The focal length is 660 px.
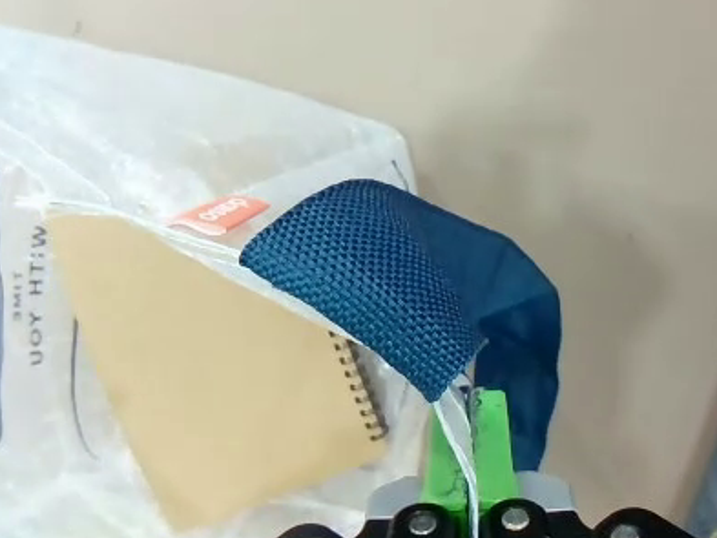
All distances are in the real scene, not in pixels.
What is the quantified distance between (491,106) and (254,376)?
201 mm

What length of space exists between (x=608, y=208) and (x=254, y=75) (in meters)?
0.220

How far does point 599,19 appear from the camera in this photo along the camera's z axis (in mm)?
339

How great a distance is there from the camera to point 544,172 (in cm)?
35.2

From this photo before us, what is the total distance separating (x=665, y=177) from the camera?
1.104 ft

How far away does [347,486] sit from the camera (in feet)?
1.207

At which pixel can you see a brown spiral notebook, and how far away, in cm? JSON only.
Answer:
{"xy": [212, 380], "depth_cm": 37.2}

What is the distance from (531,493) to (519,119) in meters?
0.281

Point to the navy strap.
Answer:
(413, 290)

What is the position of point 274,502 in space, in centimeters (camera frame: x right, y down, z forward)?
(-5.2, 13.7, 37.4)

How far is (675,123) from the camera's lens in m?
0.333

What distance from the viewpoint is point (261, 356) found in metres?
0.367

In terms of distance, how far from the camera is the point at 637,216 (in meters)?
0.341

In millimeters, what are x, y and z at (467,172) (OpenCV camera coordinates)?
(60, -53, 359)

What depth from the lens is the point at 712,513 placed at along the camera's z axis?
288 mm

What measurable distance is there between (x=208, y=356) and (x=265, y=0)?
0.214m
